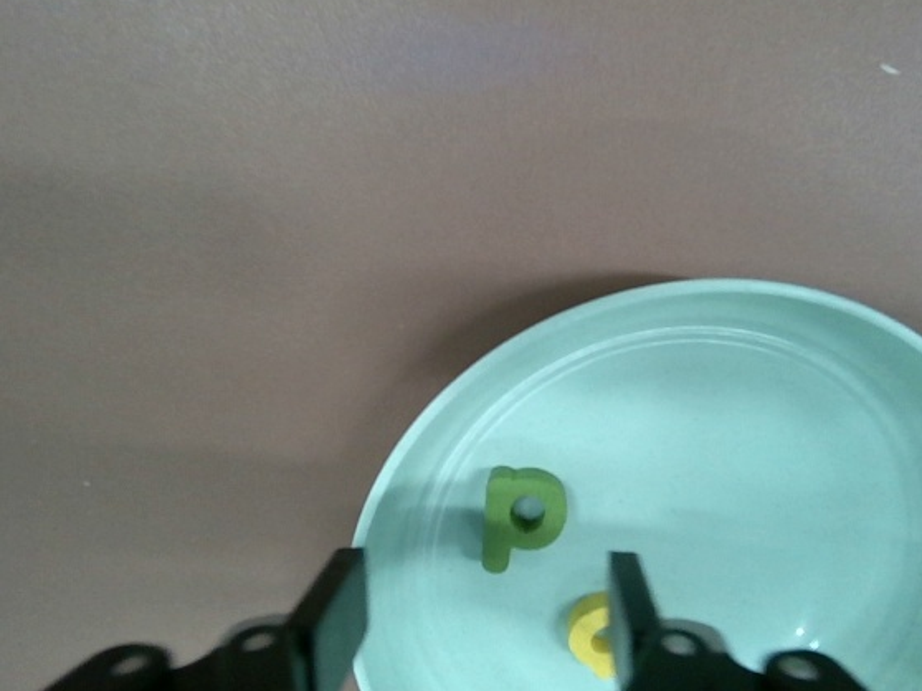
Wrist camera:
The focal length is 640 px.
**Are my fingertips within 5 centimeters of the round pale mint-green shallow plate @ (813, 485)?**
No

